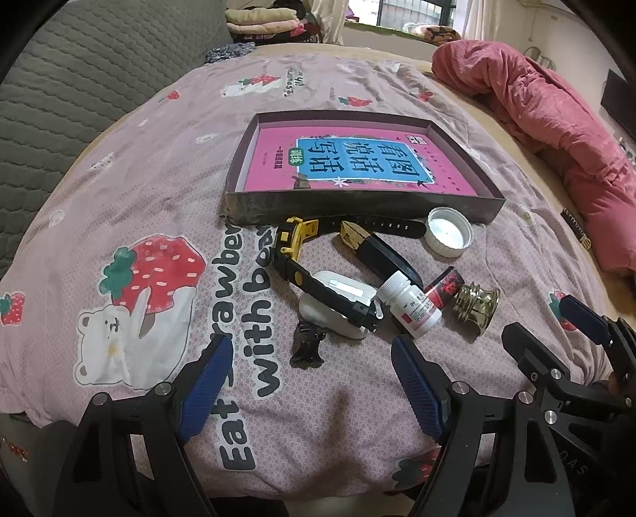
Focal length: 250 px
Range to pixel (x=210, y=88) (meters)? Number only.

0.462

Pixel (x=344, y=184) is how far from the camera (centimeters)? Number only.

25.5

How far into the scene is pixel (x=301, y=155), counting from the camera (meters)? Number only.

0.292

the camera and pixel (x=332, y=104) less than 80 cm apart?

Yes

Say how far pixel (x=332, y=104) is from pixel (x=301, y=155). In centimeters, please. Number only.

19.4

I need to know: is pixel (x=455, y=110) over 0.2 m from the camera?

Yes

